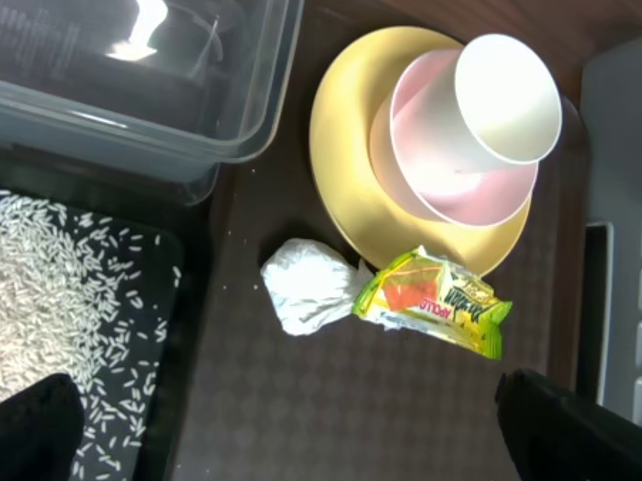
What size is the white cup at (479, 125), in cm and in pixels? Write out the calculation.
True size ≈ 8.6 cm
Edges: (433, 169), (544, 65)
Size in pixels = √((544 - 433)² + (169 - 65)²) = 152 px
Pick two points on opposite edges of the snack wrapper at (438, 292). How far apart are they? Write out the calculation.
True size ≈ 4.6 cm
Edges: (427, 332), (448, 261)
Size in pixels = √((448 - 427)² + (332 - 261)²) = 74 px
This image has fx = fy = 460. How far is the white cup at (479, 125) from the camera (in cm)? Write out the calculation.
Distance from the camera = focal length × true size / size in pixels = 460 × 8.6 / 152 = 26.0 cm
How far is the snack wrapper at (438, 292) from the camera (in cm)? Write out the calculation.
Distance from the camera = focal length × true size / size in pixels = 460 × 4.6 / 74 = 28.6 cm
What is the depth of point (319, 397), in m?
0.289
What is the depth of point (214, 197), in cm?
27.9
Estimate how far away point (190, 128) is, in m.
0.280
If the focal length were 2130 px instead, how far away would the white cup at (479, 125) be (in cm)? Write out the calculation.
Distance from the camera = focal length × true size / size in pixels = 2130 × 8.6 / 152 = 120.5 cm
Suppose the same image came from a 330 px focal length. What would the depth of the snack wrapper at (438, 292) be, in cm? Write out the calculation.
Distance from the camera = focal length × true size / size in pixels = 330 × 4.6 / 74 = 20.5 cm
